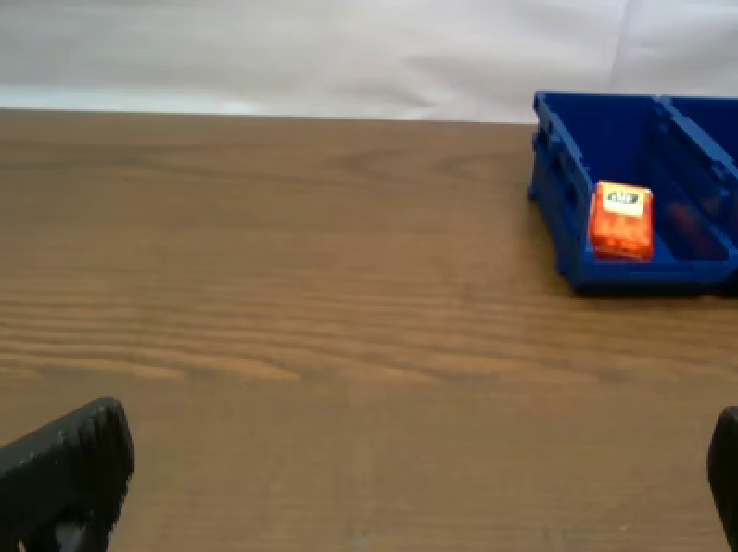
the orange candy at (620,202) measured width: 39 millimetres.
